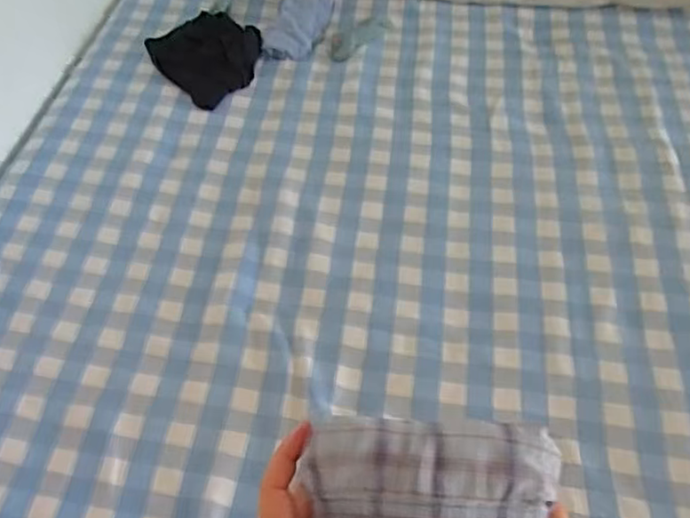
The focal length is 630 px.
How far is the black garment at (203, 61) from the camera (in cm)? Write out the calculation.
Endpoints: (174, 85), (255, 27)
Physical size ≈ 22.9 cm
Apparent size = √((255 − 174)² + (85 − 27)²) = 100 px
Depth = focal length × physical size / apparent size = 630 × 22.9 / 100 = 144.3 cm
